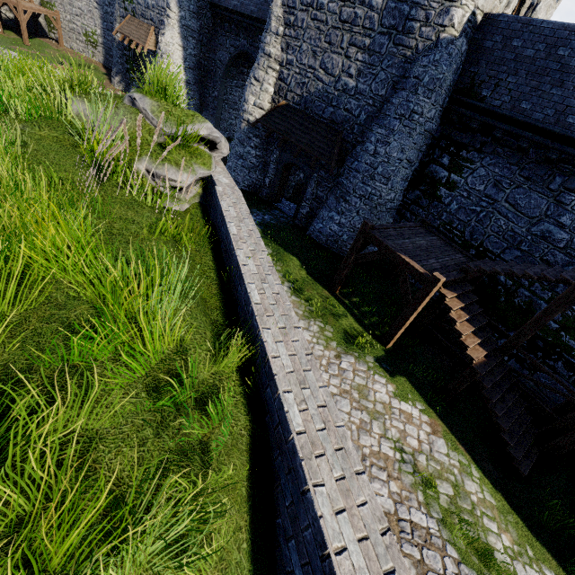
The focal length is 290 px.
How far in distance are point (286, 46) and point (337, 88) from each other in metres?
4.02

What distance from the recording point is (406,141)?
38.3 ft

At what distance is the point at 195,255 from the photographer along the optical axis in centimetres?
446

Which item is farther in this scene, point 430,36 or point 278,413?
point 430,36

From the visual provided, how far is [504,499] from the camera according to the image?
24.0 feet

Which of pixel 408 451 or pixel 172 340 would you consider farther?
pixel 408 451

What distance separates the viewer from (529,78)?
9.71 metres

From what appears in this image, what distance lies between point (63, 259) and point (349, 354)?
829cm

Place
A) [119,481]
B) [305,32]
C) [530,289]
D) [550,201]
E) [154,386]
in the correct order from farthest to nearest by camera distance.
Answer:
[305,32] > [530,289] > [550,201] > [154,386] > [119,481]

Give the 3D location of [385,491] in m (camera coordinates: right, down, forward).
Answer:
(2.18, 4.54, 6.38)

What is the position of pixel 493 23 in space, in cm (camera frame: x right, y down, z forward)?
(734, -939, 1023)

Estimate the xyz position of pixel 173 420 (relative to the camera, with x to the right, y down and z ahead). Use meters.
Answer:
(-0.92, 1.08, 2.34)

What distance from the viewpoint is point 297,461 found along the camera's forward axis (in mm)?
2244

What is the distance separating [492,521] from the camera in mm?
6695

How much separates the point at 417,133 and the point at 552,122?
4.15 meters

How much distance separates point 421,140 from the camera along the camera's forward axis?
11898 millimetres

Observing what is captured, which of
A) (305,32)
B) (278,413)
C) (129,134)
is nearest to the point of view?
(278,413)

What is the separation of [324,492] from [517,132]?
13338 mm

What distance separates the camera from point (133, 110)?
5.43 meters

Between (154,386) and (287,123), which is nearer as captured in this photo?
(154,386)

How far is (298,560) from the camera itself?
220 centimetres

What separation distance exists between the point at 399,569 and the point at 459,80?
15.0 metres

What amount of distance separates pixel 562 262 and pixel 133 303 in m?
13.5
